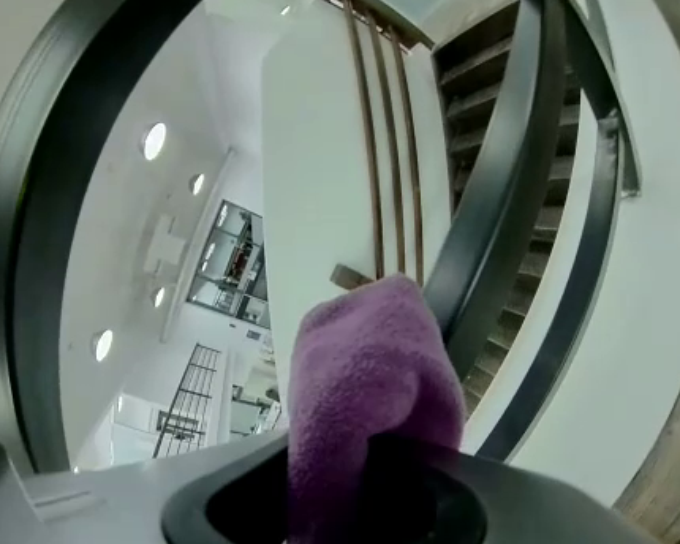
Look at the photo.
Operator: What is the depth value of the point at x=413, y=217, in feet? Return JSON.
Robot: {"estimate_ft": 5.8}
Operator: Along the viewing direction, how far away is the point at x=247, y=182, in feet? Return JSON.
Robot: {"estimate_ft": 22.1}
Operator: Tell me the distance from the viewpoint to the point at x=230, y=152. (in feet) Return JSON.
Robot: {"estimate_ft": 20.6}
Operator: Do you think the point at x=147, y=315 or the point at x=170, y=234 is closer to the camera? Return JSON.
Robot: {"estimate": "point at x=170, y=234"}
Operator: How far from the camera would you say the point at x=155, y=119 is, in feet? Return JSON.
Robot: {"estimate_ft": 11.5}
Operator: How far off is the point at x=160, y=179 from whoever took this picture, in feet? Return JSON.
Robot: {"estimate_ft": 15.2}
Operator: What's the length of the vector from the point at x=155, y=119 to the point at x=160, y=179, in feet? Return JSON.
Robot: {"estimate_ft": 5.0}
